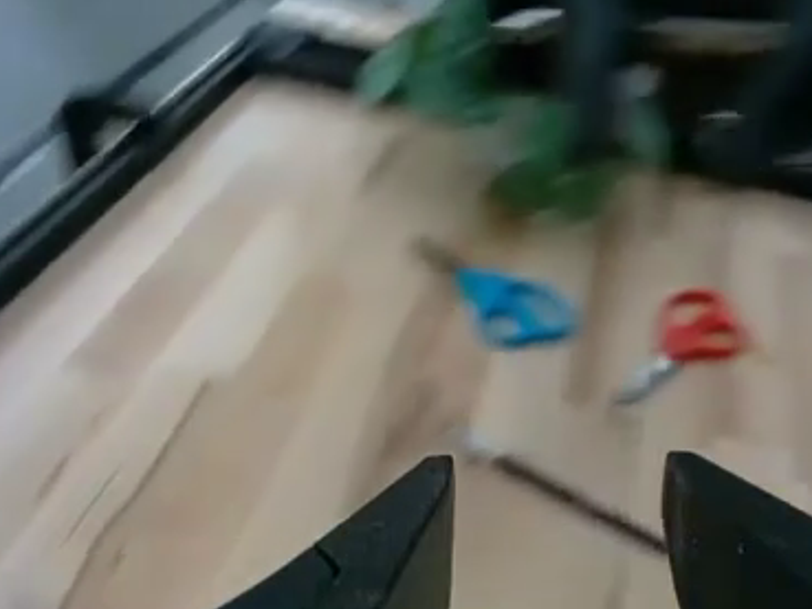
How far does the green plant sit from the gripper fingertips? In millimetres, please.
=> 430 millimeters
